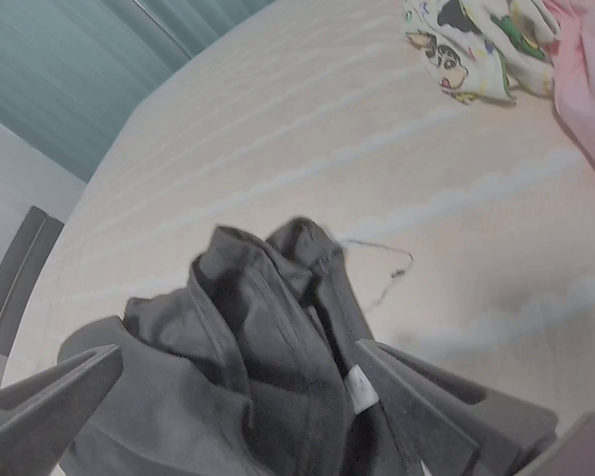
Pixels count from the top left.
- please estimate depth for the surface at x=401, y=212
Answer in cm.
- roughly 16.8 cm
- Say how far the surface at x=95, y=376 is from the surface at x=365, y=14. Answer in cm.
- roughly 51.8 cm
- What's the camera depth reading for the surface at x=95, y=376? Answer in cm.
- roughly 6.1 cm
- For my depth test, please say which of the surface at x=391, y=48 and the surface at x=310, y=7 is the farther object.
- the surface at x=310, y=7
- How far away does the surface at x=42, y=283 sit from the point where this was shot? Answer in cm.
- roughly 49.7 cm
